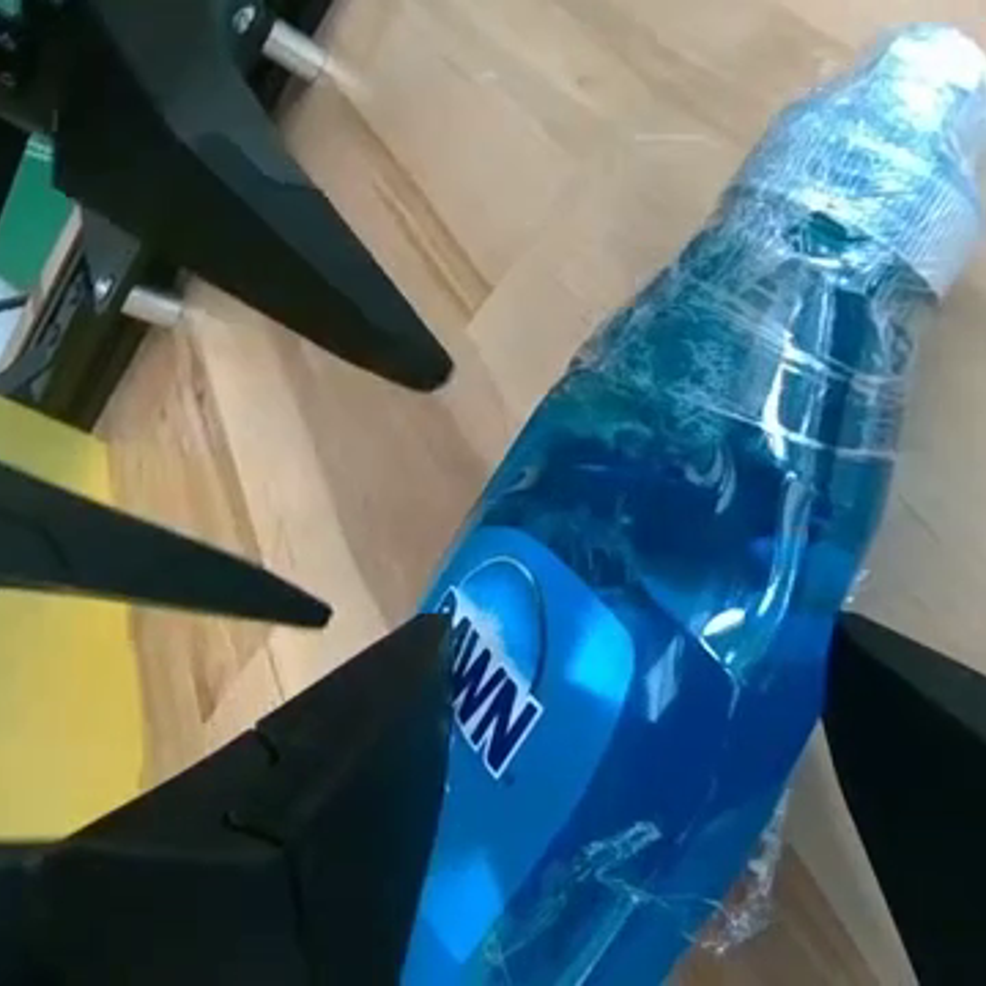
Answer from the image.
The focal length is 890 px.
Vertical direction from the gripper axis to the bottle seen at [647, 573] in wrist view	up
